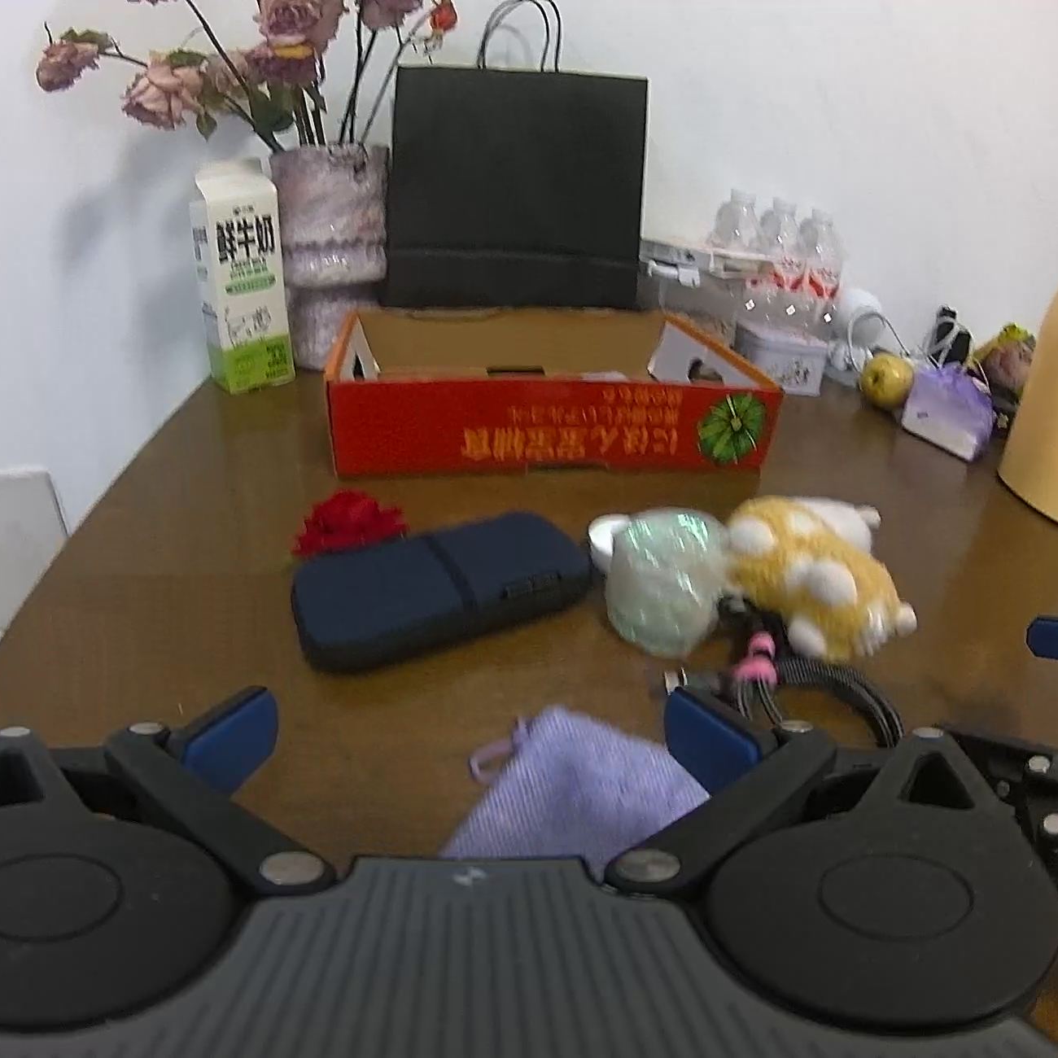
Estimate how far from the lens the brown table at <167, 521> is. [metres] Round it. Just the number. 0.36
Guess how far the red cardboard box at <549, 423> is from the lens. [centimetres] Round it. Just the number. 40
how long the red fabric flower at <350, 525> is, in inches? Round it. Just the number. 2
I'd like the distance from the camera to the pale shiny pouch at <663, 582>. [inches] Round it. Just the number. 10
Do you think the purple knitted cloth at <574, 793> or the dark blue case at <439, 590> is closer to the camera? purple knitted cloth
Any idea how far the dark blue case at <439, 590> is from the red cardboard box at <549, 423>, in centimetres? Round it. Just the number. 18
